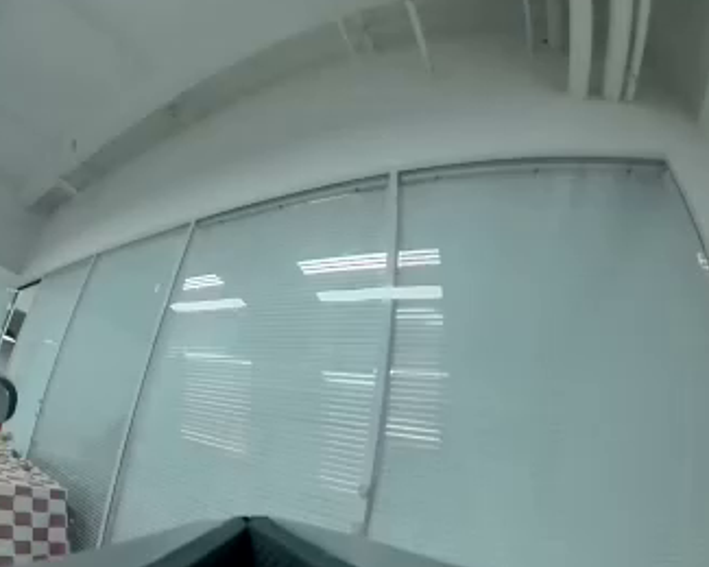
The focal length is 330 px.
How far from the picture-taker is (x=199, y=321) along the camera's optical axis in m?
1.297

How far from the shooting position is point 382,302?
3.666ft

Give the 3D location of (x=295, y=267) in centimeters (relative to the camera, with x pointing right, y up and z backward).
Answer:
(-22.6, 6.7, -129.5)

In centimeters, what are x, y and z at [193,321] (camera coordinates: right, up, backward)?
(-69.4, -15.2, -130.8)

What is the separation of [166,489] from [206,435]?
11.14 inches

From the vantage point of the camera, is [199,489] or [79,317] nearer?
[199,489]

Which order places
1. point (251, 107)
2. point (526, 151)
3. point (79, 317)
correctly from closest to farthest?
point (526, 151) < point (79, 317) < point (251, 107)

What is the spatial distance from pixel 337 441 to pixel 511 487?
49.7 cm

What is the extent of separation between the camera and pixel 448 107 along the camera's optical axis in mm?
1490

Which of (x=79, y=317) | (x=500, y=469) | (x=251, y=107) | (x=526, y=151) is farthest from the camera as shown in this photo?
(x=251, y=107)

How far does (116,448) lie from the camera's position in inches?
42.24

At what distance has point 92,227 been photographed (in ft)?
6.992

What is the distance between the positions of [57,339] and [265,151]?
73.23 inches

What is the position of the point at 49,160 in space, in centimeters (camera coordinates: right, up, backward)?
(-272.1, 134.6, -223.1)

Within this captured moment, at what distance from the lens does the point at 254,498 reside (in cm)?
87.1

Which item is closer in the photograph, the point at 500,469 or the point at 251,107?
the point at 500,469

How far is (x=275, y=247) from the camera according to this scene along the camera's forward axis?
4.524 ft

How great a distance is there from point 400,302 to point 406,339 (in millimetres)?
131

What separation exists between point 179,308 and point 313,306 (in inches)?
26.76

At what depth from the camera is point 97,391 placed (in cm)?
127.5

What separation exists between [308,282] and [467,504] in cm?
88.7

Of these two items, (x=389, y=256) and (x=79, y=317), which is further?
(x=79, y=317)

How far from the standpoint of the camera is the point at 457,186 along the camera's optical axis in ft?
4.215
